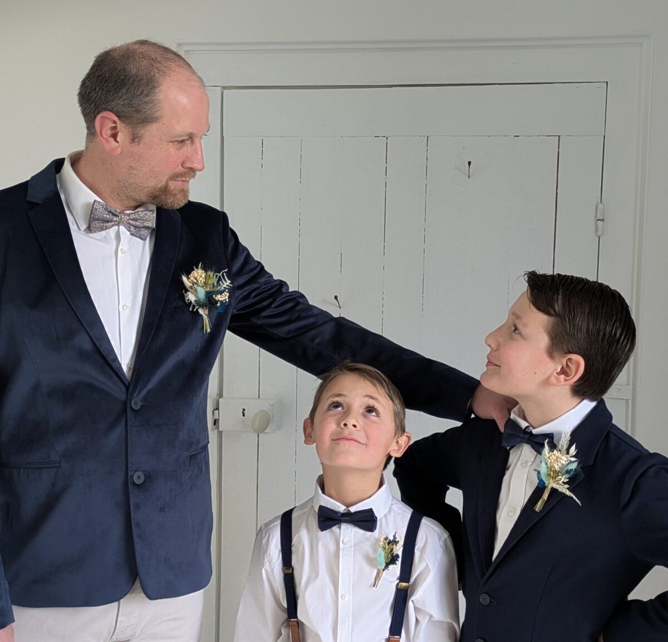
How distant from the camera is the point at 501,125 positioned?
8.91 feet

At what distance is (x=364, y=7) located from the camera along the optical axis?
269 centimetres

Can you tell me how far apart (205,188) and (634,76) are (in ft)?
4.78

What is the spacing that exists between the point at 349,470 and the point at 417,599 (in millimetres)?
290

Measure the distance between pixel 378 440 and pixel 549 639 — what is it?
50 cm

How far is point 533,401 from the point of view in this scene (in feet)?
5.33

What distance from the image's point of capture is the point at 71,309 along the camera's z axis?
1631 millimetres

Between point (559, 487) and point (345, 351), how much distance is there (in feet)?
2.06

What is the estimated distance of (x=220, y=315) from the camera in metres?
1.82

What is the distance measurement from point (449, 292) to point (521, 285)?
240 mm

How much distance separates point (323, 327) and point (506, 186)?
1064 mm

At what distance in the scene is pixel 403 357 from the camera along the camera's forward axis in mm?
1899

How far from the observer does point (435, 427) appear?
2824 mm

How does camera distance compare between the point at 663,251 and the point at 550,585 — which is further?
the point at 663,251

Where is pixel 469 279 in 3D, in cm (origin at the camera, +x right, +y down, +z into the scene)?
(45, -14, 278)

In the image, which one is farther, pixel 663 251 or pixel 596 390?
pixel 663 251

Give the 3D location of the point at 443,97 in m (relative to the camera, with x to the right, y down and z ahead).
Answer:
(0.36, -0.73, 2.72)

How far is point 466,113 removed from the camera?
2721 mm

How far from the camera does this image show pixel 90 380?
1.64 metres

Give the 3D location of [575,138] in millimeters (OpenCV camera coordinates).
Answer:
(785, -594, 2693)

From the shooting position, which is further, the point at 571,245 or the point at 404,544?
the point at 571,245
